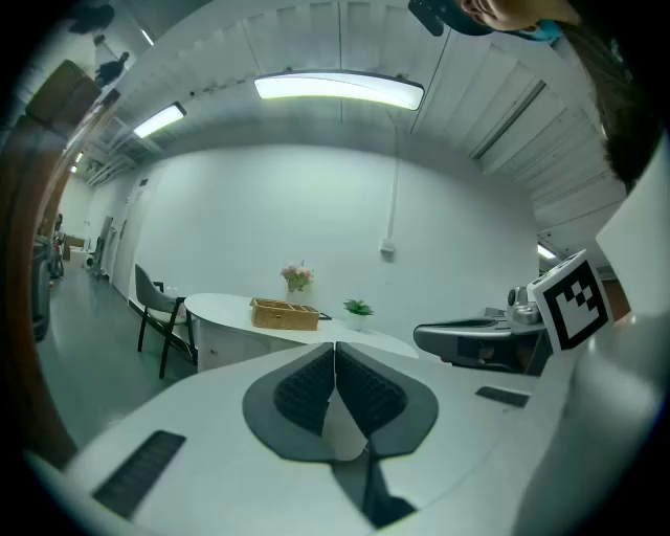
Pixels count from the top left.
- proximity winner the box at <284, 313> vs the spot at <443, 163>: The box at <284, 313>
- proximity winner the spot at <344, 172> vs the spot at <216, 345>: The spot at <216, 345>
- the spot at <220, 231> distance from lens: 1.24 metres
- shallower of the spot at <330, 141> and the spot at <258, 325>: The spot at <258, 325>
- the spot at <462, 180> depth from viewpoint: 1.21 metres
- est. distance the spot at <443, 163> to the box at <284, 313>: 1.89 metres
